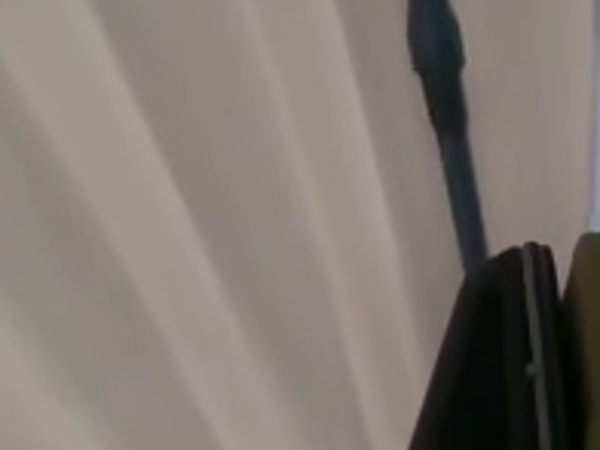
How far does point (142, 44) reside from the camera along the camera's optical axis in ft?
2.647

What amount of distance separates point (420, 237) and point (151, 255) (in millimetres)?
249

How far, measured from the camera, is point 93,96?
0.832 meters

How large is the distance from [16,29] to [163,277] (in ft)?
0.935

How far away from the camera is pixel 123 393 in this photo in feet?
3.645

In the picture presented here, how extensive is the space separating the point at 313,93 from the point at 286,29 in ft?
0.207

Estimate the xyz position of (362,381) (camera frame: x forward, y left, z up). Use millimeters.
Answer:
(1141, -74, -178)

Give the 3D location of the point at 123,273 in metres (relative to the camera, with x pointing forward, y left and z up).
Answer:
(0.978, 0.158, -0.047)

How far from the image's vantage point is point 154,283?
0.986 m

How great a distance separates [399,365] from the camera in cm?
110.2

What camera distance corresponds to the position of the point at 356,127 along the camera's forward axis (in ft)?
2.792

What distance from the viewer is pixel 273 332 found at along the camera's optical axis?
1.051m

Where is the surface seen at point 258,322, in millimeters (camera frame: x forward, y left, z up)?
(1036, 37, -100)

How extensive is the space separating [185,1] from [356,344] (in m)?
0.442

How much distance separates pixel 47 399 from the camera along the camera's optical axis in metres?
1.111

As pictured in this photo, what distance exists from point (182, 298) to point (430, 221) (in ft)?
0.837

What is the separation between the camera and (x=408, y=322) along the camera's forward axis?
1036mm
